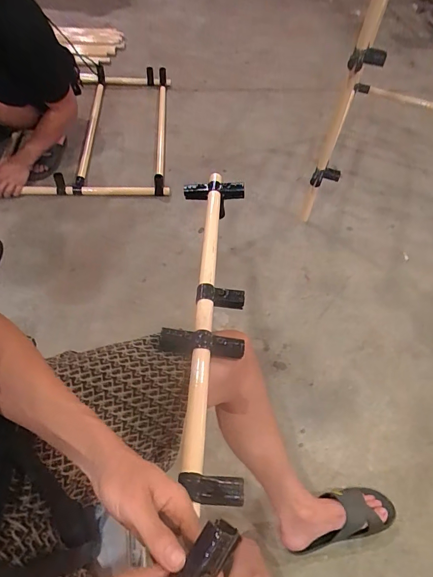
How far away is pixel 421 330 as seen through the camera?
117.6 cm

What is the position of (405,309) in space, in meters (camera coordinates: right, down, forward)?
(0.610, 0.068, 1.216)

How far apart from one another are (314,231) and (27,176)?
1.044 metres

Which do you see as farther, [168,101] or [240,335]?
[168,101]

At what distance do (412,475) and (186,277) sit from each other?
81.8 centimetres

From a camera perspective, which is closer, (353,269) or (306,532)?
(306,532)

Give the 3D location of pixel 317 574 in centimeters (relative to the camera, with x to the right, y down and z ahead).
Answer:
(20.8, 59.5, 77.1)

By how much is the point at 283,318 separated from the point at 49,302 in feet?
2.295

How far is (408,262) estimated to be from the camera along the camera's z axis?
135.4cm

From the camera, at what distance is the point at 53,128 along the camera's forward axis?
4.296ft

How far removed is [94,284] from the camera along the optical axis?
1188 mm

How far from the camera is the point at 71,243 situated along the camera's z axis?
1269 millimetres

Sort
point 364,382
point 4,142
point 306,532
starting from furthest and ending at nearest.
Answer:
point 4,142 → point 364,382 → point 306,532

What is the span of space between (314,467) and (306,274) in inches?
23.84

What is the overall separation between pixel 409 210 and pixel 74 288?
1.296m

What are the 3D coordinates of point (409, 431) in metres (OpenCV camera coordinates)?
(0.512, 0.380, 0.991)

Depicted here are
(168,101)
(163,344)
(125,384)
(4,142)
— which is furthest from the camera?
(168,101)

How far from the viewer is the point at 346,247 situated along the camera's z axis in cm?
138.1

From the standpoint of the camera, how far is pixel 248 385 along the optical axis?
2.072ft

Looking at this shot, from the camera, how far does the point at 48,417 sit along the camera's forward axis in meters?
0.388

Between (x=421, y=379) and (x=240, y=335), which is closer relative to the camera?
(x=240, y=335)

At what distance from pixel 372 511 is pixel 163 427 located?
0.573m

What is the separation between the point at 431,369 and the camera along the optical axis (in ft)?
3.607
